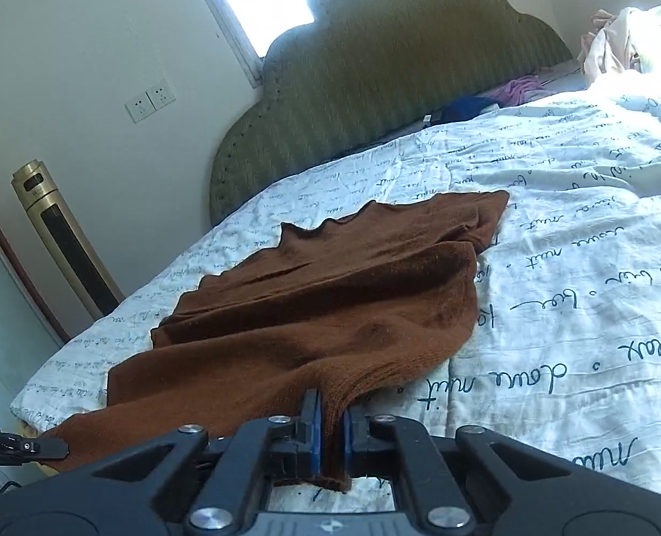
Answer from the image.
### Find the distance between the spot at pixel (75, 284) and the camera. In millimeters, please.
approximately 1079 millimeters

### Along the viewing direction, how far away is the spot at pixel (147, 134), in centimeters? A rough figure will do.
approximately 128 centimeters

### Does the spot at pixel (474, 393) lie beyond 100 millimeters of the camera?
yes

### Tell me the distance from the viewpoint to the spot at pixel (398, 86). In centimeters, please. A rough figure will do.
approximately 150 centimeters

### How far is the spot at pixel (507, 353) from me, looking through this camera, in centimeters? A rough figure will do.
approximately 23 centimeters

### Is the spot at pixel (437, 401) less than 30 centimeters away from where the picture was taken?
yes

